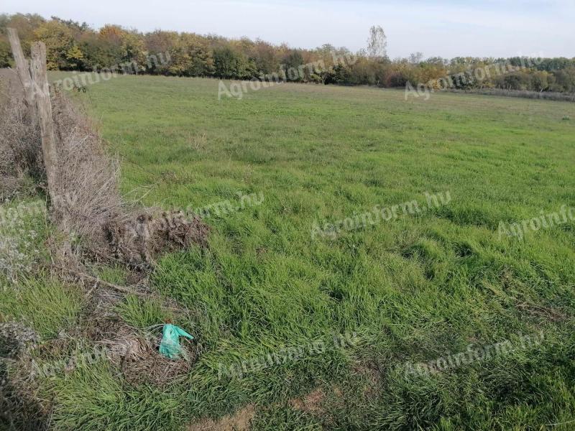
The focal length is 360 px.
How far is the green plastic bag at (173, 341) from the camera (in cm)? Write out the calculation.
Endpoints: (181, 328), (163, 355)
Physical span ≈ 28.1 cm
Span in pixels = √((181 − 163)² + (355 − 328)²) = 32 px
Depth = focal length × physical span ÷ span in pixels = 360 × 28.1 ÷ 32 = 316.1 cm
